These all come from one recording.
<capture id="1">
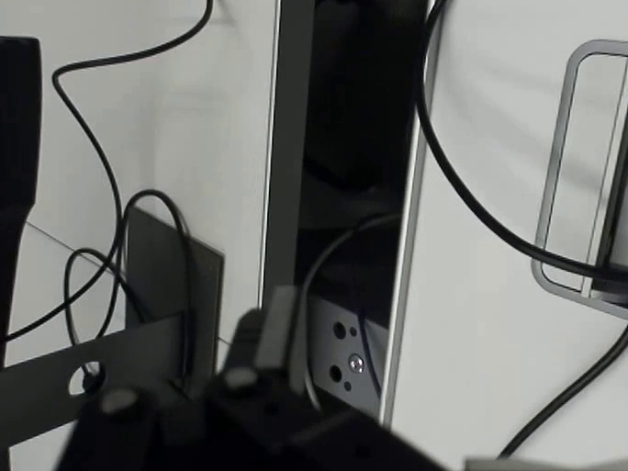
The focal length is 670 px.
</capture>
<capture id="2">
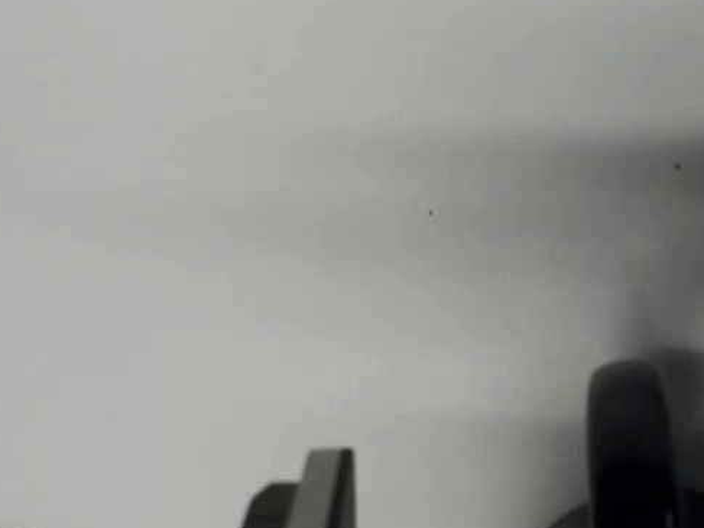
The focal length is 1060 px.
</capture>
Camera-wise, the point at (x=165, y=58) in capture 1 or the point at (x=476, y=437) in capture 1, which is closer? the point at (x=476, y=437) in capture 1
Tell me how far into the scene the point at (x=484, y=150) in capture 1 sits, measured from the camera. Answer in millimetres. 470 millimetres
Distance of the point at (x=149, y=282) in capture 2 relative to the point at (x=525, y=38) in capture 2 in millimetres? 111 millimetres
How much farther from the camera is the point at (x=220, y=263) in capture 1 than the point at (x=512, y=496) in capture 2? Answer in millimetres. 463 millimetres
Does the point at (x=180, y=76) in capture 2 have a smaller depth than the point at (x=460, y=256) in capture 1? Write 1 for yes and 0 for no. 1
